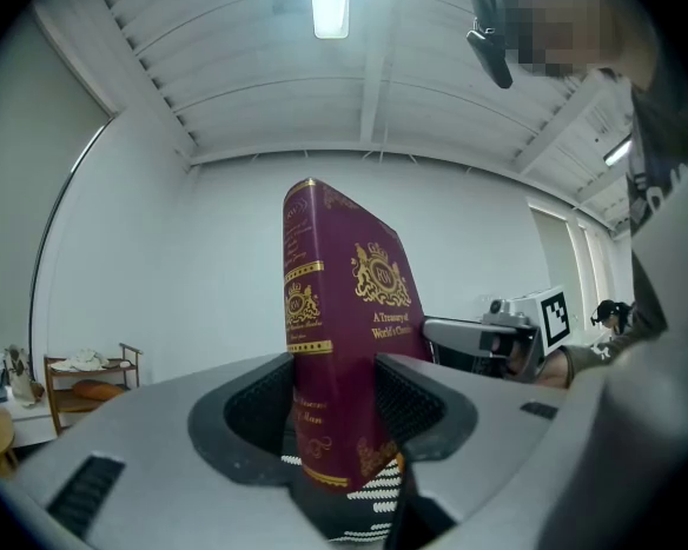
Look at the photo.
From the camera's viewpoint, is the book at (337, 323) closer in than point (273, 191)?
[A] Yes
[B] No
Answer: A
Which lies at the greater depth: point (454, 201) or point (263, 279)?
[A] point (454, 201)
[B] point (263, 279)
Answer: A
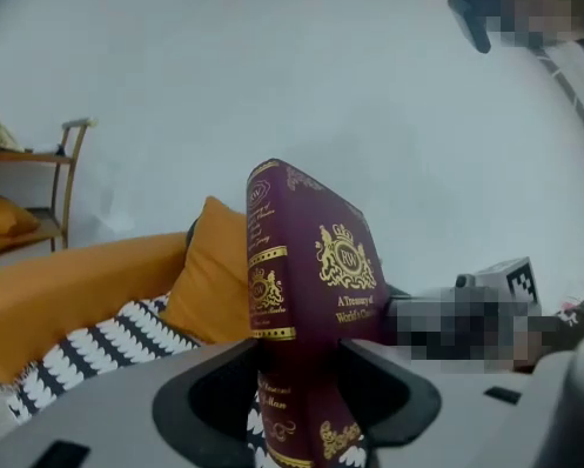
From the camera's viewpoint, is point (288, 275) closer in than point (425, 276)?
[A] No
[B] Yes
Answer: B
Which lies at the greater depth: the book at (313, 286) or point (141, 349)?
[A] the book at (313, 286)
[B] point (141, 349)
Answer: B
